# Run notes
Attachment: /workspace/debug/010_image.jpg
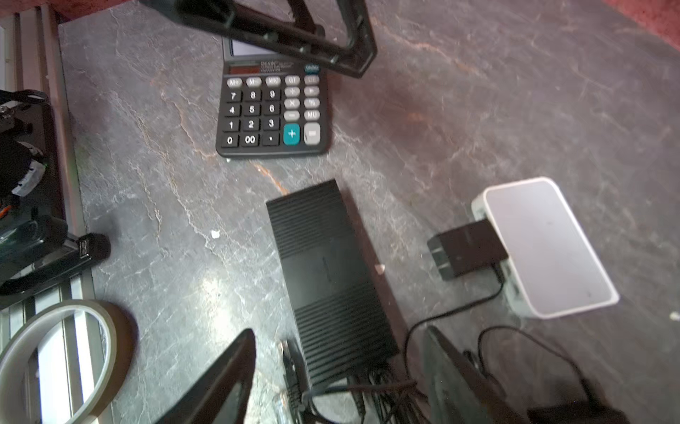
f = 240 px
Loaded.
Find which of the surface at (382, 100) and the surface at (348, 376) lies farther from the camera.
the surface at (382, 100)
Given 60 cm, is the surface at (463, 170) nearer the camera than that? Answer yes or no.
yes
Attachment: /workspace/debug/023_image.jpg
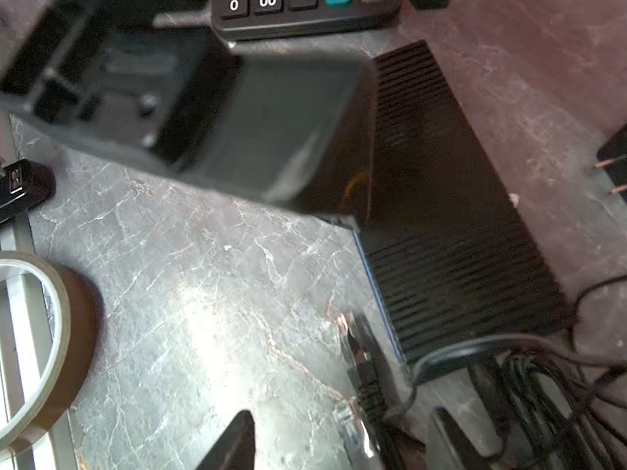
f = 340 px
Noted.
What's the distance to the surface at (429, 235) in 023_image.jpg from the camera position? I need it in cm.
13.8 cm
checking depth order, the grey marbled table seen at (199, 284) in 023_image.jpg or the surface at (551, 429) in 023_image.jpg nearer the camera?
the surface at (551, 429) in 023_image.jpg
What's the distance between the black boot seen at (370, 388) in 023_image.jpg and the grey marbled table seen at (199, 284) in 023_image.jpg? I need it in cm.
9.6 cm
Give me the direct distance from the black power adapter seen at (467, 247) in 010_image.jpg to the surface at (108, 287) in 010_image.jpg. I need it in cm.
31.4 cm
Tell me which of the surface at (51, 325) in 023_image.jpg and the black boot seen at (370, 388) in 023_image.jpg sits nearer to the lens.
the black boot seen at (370, 388) in 023_image.jpg
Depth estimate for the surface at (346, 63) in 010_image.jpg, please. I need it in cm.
10.9 cm
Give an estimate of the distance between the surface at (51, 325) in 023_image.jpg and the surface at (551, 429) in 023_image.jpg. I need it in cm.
23.5 cm
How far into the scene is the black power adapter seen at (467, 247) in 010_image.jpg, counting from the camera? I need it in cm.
19.4 cm
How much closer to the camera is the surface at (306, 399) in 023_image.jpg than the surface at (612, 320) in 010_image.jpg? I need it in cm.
4.5 cm
